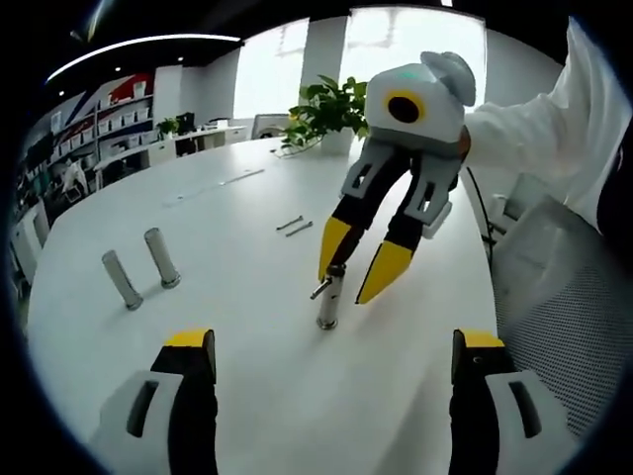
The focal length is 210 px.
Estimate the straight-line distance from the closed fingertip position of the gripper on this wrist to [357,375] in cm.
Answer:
5.2

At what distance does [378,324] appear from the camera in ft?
0.592

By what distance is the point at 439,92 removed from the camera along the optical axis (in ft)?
0.308

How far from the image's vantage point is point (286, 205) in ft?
1.202

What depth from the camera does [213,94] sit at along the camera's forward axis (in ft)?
10.690

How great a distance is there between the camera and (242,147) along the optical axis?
34.90 inches

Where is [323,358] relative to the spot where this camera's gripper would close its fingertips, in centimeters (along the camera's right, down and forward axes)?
(-0.9, 3.4, 3.1)

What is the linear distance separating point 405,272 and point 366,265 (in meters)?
0.050

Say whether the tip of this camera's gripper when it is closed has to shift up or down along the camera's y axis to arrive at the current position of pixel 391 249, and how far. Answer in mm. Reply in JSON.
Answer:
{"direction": "up", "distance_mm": 53}

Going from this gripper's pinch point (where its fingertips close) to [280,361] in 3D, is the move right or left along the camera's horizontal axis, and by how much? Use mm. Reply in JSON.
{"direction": "left", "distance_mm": 42}

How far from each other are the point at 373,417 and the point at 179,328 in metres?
0.177

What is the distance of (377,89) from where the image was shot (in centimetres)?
11.3

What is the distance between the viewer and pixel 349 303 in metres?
0.199

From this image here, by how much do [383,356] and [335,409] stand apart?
0.060 m

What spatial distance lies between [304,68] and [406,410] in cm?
331.4

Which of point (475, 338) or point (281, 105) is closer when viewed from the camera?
point (475, 338)

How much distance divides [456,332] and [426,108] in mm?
141

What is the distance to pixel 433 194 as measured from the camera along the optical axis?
0.136 metres

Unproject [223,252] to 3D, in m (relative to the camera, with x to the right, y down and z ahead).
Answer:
(-0.135, 0.014, 0.239)

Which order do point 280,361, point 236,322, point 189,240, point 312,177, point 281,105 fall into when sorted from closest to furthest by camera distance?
point 280,361
point 236,322
point 189,240
point 312,177
point 281,105

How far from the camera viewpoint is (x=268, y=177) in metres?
0.496

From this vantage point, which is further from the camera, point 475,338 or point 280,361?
point 280,361

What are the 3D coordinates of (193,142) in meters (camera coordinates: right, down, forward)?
(-2.411, -1.754, 2.794)

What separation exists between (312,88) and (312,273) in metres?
0.806

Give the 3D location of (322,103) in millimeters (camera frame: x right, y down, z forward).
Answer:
(-30, -560, 715)

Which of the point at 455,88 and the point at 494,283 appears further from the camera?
the point at 494,283

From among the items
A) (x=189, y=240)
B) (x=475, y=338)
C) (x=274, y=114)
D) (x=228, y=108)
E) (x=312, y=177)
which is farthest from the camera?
(x=228, y=108)
